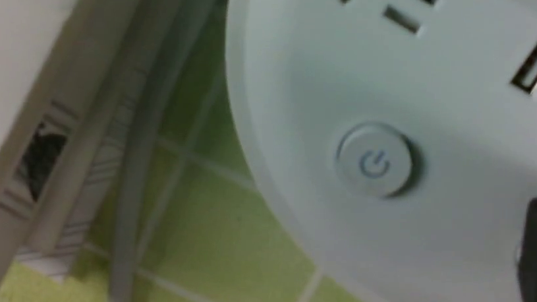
**From the camera, how far is the button at (372, 157) (m)? A rough figure will do. Number only.**
0.12

